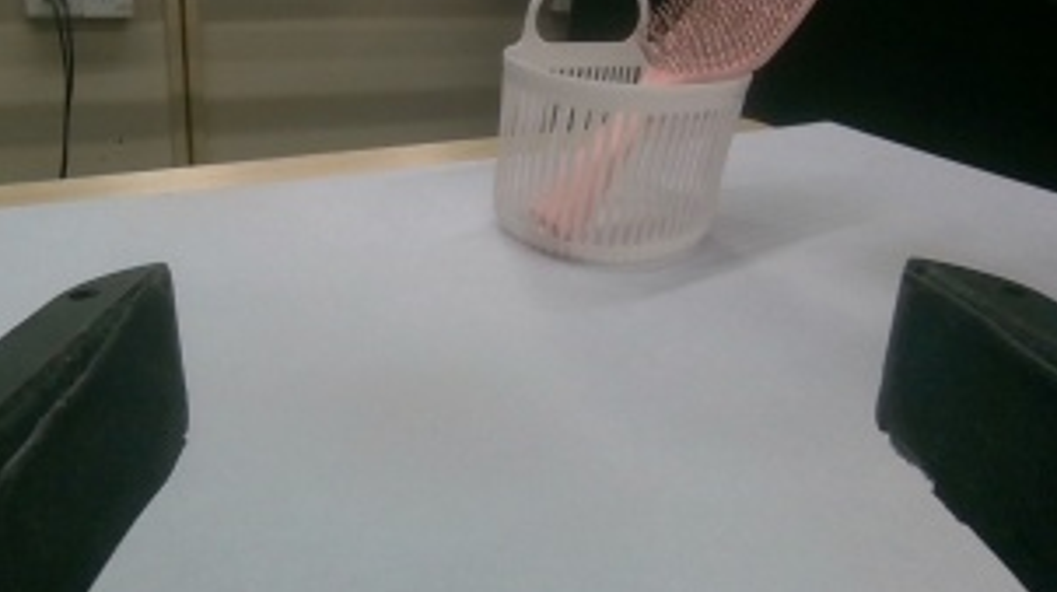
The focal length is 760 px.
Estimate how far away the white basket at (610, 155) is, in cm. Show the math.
True size: about 11.5 cm
Opposite edges: (507, 85), (726, 144)
Apparent size = sqrt((726 - 507)^2 + (144 - 85)^2) = 227 px
Depth = focal length * true size / apparent size = 760 * 11.5 / 227 = 38.5 cm
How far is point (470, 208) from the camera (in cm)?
43.4
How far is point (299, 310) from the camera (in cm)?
32.1
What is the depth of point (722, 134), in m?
0.380
